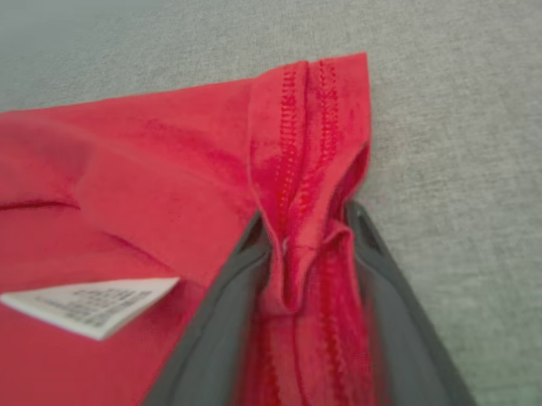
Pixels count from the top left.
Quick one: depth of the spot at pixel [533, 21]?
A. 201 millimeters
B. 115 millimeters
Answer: B.
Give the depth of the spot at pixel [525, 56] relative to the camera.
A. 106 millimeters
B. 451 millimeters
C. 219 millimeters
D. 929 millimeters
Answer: A.
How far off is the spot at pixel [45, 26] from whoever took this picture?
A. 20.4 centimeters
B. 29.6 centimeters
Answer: B.
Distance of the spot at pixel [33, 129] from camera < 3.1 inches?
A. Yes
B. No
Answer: B.
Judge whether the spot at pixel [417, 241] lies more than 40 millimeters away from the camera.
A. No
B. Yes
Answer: B.
